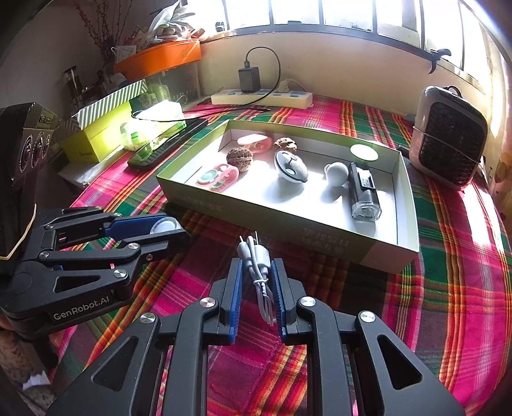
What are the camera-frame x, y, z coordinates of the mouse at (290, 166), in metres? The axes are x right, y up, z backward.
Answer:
(0.037, 0.049, -0.197)
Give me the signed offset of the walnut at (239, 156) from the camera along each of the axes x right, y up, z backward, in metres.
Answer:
(-0.017, 0.064, -0.211)
